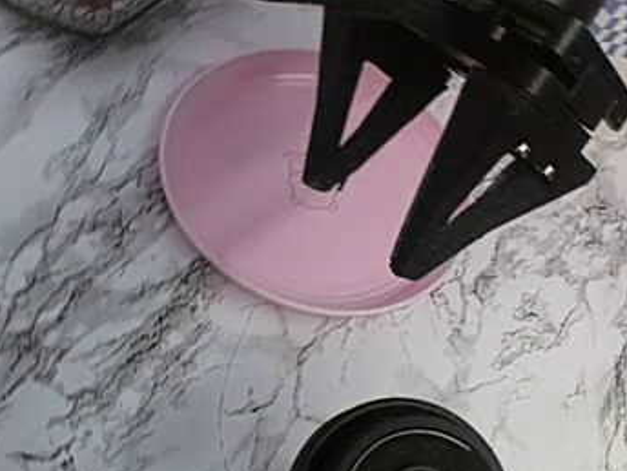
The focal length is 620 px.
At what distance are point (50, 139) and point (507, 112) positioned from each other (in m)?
0.294

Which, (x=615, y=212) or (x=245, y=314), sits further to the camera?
(x=615, y=212)

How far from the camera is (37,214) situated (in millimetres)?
334

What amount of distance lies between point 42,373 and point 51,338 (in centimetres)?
2.0

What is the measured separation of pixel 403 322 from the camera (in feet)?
1.195

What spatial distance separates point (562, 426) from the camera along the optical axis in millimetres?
358

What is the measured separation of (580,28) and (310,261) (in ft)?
0.752

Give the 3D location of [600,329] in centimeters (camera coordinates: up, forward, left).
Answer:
(-6.4, 40.6, -20.6)

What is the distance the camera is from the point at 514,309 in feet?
1.289

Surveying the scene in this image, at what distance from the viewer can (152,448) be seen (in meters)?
0.289

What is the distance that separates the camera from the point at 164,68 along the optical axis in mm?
415

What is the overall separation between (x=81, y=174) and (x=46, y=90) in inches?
2.98

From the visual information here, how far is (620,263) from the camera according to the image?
0.445 metres

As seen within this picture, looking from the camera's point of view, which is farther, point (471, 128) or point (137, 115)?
point (137, 115)

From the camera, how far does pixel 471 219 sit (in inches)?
8.34

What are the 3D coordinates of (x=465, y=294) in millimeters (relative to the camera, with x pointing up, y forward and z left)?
(-37, 387, -98)

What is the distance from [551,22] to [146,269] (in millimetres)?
251

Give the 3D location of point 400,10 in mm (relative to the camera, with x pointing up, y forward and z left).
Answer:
(71, 185, -27)

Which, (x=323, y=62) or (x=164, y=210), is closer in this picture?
(x=323, y=62)

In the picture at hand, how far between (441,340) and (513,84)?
0.225m

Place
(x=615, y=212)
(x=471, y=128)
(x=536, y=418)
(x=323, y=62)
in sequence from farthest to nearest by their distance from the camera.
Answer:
(x=615, y=212) > (x=536, y=418) > (x=323, y=62) > (x=471, y=128)

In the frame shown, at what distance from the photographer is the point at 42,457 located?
270 mm

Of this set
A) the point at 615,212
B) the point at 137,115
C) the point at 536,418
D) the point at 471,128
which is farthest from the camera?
the point at 615,212
